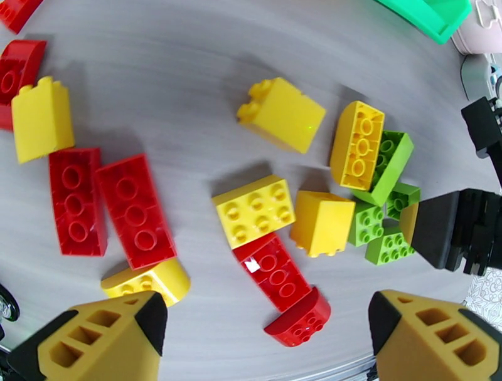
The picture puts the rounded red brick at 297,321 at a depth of 20.3 centimetres.
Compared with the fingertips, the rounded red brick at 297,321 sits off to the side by 3.1 centimetres right.
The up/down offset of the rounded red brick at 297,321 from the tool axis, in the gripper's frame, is 11.3 centimetres down.
